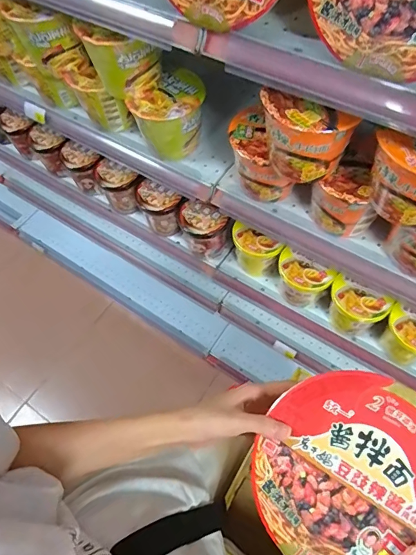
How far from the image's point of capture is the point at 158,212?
908mm

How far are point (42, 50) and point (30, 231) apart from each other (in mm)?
988

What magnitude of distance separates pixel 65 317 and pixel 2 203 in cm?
48.8

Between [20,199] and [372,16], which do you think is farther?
[20,199]

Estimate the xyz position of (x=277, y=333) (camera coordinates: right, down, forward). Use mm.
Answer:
(180, 147, 1076)

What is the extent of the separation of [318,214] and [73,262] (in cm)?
109.9

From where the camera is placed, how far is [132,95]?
669mm

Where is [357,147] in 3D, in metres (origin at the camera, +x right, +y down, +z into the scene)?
(0.214, -0.186, 0.593)

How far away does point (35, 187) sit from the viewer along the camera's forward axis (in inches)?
52.16

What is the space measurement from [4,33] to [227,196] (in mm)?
473

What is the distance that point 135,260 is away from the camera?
132.1cm

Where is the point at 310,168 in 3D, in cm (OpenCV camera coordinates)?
(13.6, -14.5, 54.8)

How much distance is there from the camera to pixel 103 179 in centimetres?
96.0

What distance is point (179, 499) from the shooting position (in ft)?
1.636

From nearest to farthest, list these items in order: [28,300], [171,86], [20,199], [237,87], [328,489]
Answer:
[328,489] < [171,86] < [237,87] < [20,199] < [28,300]

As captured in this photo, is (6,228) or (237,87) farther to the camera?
(6,228)

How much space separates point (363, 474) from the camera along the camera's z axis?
37.4cm

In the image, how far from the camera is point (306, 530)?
1.239 feet

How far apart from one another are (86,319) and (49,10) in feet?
3.861

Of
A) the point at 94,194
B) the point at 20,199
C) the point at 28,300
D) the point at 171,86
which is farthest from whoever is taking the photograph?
the point at 28,300

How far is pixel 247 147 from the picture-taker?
619 millimetres

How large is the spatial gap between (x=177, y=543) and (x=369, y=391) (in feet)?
0.823

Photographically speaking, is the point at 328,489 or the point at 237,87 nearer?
the point at 328,489
